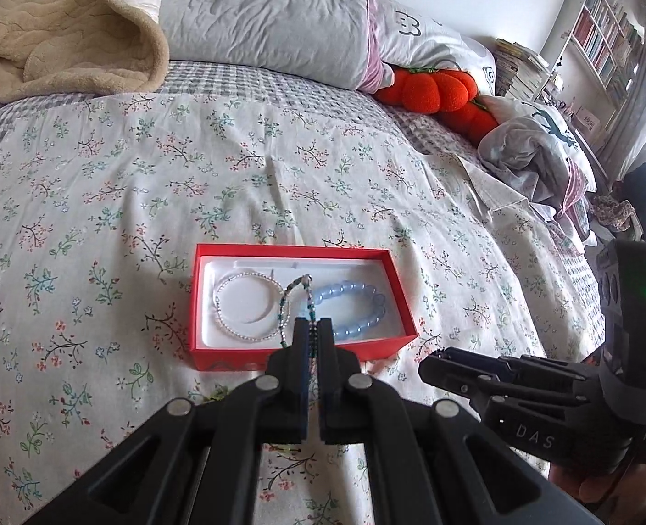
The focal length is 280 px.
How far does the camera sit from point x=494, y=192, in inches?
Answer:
Estimated at 21.0 inches.
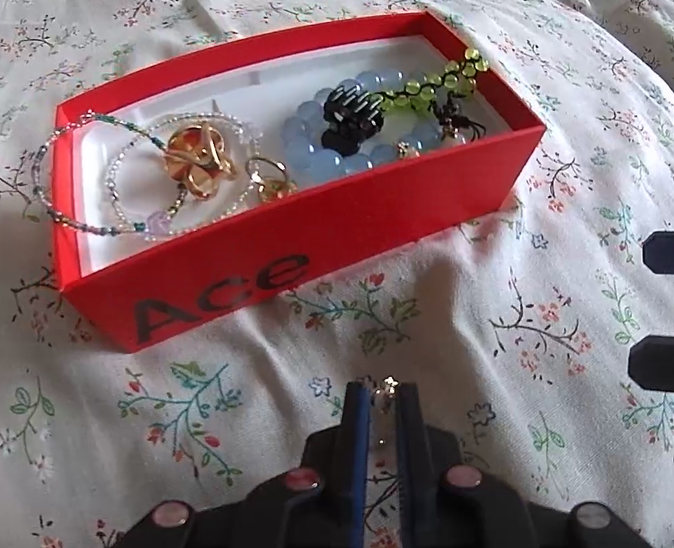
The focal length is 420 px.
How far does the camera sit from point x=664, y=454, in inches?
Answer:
Estimated at 5.1 inches.
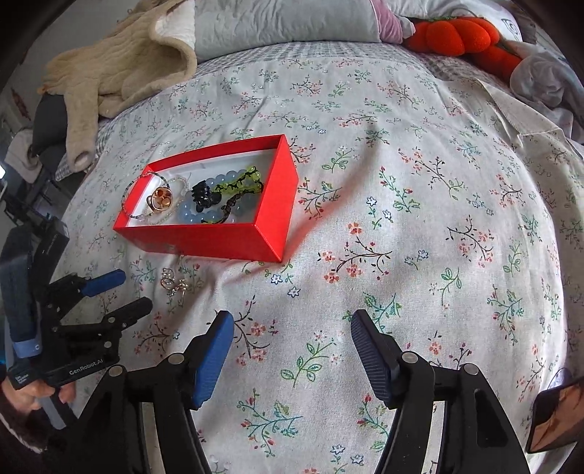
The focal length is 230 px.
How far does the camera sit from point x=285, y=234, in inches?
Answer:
Estimated at 7.4 inches.
